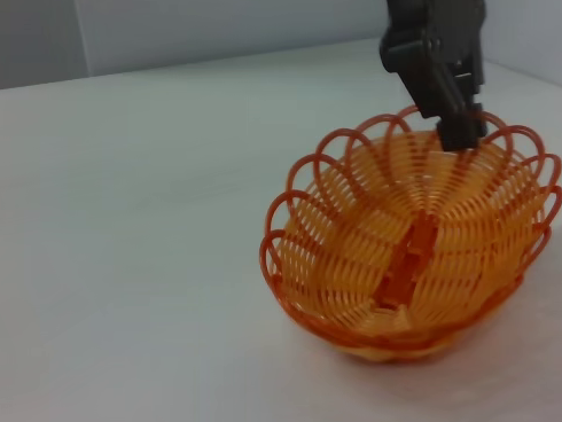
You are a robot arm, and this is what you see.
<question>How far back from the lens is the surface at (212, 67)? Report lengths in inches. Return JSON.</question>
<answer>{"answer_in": 31}</answer>
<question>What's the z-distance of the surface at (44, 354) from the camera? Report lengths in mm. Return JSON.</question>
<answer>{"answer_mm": 326}</answer>
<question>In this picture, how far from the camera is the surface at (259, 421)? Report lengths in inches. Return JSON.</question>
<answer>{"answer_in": 11}</answer>
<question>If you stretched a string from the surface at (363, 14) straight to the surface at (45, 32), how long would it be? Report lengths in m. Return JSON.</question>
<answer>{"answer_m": 0.50}</answer>
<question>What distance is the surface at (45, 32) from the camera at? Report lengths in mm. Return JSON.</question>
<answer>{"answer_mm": 1059}</answer>
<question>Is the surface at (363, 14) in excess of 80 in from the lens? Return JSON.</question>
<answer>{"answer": false}</answer>
